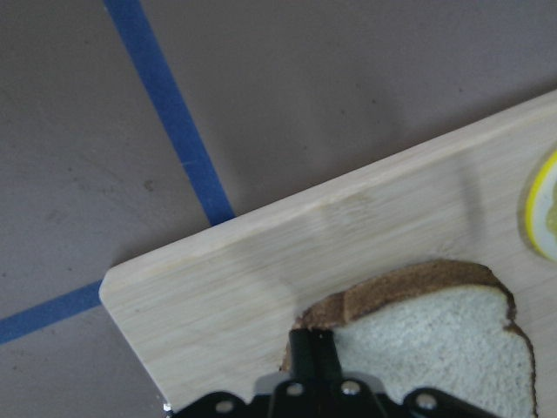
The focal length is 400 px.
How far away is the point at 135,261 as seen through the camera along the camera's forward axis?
149 millimetres

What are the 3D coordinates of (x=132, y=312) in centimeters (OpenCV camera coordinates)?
(-5.3, 3.7, 14.5)

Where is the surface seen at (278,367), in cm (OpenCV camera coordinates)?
(-0.1, 6.4, 16.4)

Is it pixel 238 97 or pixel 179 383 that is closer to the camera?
pixel 238 97

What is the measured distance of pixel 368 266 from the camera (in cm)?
15.3

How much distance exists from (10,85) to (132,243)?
6.4 centimetres

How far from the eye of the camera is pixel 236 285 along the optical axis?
0.147 meters

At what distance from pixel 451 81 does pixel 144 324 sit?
0.142m

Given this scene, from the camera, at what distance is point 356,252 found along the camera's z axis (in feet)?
0.494

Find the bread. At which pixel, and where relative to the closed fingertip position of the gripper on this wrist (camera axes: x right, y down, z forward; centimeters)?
[435, 349], offset (4.7, -0.4, -0.7)

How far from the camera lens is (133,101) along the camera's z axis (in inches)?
5.24

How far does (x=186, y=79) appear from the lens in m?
0.133

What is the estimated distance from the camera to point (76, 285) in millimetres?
153

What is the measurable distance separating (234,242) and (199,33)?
70mm

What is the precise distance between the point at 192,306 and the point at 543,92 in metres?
0.156

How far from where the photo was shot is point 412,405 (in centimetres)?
10.4
